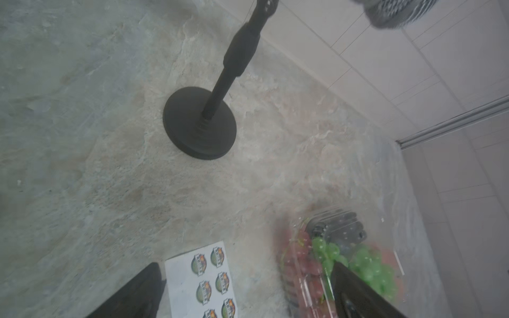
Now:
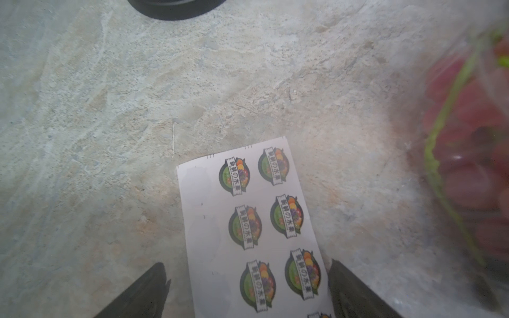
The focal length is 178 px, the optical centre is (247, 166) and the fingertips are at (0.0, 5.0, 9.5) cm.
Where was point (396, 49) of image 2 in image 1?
[279, 208]
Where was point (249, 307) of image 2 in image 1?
out of view
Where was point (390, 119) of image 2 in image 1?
[273, 238]
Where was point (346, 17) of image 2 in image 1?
[266, 188]
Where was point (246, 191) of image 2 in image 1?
[204, 272]
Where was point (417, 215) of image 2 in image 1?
[276, 281]
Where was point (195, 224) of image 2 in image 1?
[177, 297]
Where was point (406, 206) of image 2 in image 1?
[273, 277]
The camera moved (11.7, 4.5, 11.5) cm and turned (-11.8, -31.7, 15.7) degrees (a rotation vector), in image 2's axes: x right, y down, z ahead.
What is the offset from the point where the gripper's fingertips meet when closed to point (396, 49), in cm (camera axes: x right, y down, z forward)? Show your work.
In image 1: (279, 208)
Lens distortion: small, but non-square pixels can throw off triangulation
Depth ~ 11.9 cm
Right of the camera ~ 10.0 cm
Down from the camera ~ -7.4 cm
Offset = (right, down, depth) - fingertips = (10.0, -7.4, 11.9) - (0.0, 5.0, 9.5) = (10.0, -12.4, 2.4) cm
Would the fingertips close on that exact spot? no
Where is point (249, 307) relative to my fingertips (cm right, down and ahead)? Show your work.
In image 1: out of view, so can't triangulate
Depth ~ 9.4 cm
Right of the camera ~ 0.1 cm
Down from the camera ~ 7.0 cm
Offset = (right, down, depth) - fingertips = (0.1, 7.0, 9.4) - (0.0, 5.0, 9.5) = (0.1, 2.0, -0.1) cm
Would the fingertips close on that exact spot? maybe
